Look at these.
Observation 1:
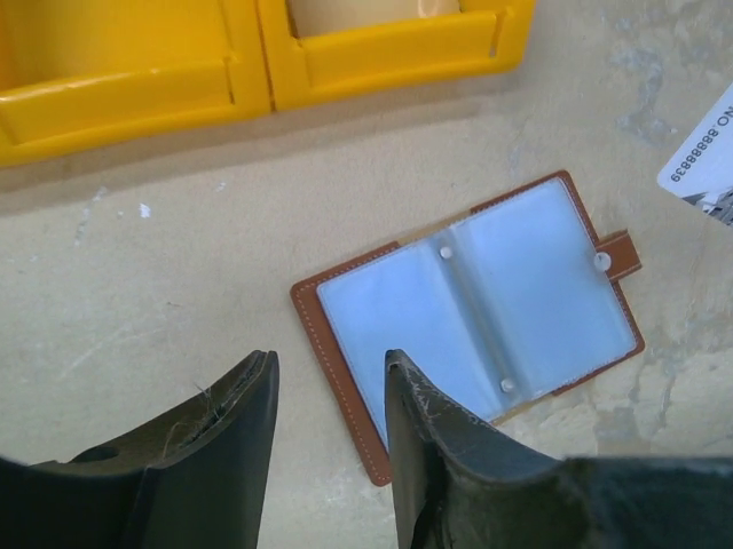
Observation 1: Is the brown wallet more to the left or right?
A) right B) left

A

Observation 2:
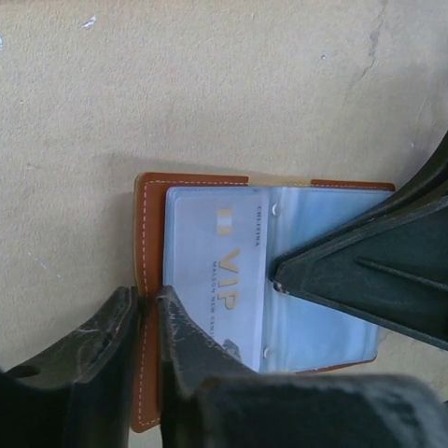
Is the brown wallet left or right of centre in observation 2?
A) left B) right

A

